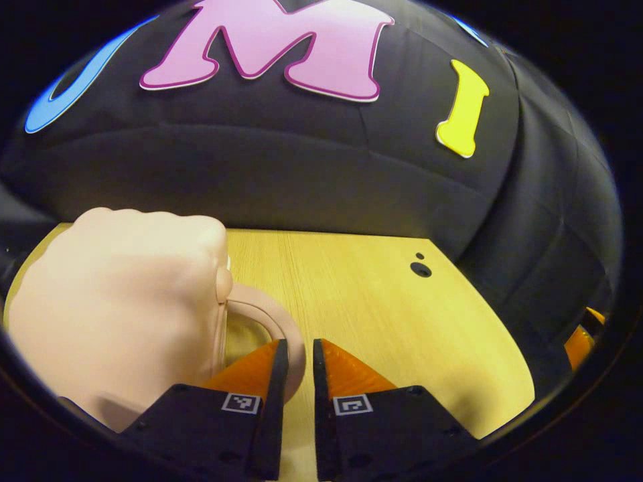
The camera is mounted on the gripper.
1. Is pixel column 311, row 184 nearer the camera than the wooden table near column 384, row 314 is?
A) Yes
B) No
B
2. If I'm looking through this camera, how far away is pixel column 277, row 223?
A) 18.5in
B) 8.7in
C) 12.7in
A
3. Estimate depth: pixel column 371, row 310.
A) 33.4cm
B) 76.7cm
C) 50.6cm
A
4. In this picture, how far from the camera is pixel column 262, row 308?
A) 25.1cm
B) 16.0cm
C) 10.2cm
B
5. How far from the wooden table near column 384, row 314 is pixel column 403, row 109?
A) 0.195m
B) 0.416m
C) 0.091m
B
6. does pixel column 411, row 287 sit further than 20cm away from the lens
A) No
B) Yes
B
